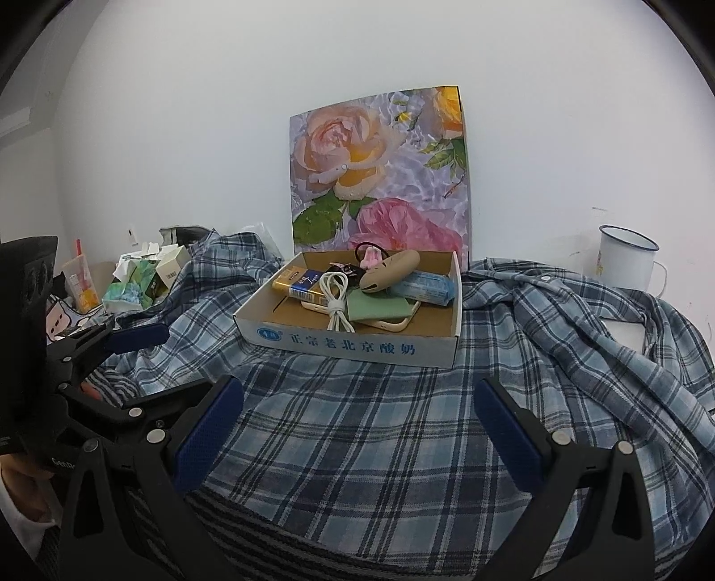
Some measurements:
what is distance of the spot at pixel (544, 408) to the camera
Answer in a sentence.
The spot at pixel (544, 408) sits about 0.174 m away.
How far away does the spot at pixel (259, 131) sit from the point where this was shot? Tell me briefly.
Approximately 0.451 m.
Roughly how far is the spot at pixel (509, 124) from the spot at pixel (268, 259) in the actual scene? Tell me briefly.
0.491 m
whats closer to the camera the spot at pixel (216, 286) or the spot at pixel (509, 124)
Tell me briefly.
The spot at pixel (509, 124), it seems.
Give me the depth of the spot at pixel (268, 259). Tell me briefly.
0.511 m from the camera.
